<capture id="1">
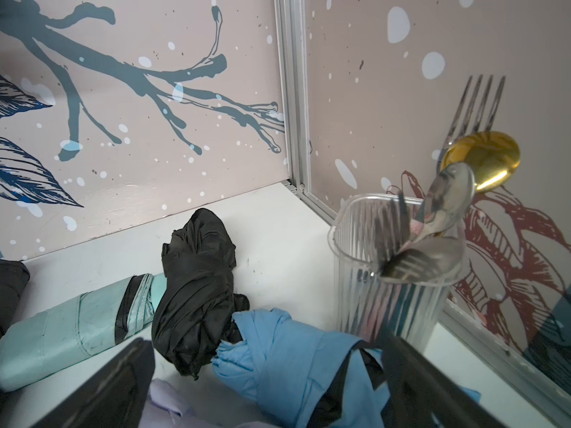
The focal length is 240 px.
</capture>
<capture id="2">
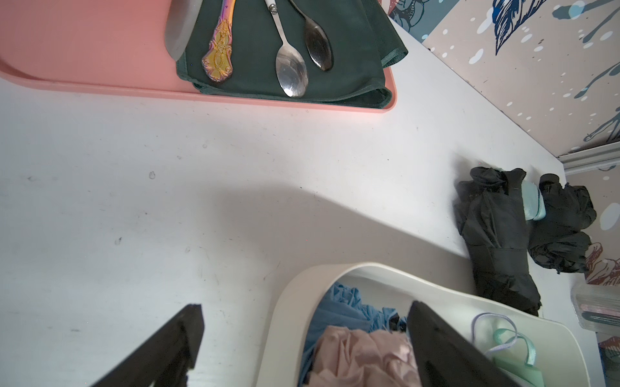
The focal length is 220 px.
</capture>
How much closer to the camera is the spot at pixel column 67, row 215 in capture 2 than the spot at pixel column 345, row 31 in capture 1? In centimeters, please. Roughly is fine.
20
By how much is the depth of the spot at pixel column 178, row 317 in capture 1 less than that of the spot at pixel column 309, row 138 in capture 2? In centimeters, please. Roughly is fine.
4
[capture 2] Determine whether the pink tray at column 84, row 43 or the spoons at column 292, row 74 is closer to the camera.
pink tray
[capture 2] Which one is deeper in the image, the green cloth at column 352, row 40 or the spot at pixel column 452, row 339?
green cloth at column 352, row 40
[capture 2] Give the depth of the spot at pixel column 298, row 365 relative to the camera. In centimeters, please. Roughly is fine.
11
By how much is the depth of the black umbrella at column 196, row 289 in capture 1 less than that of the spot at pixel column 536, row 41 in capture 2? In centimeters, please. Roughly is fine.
18
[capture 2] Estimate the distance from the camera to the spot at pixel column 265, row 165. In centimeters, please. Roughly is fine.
21
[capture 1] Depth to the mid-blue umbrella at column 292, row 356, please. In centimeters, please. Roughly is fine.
17
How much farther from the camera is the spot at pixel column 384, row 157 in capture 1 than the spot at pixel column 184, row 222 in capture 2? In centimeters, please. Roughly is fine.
18
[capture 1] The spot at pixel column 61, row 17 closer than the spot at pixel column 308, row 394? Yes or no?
no
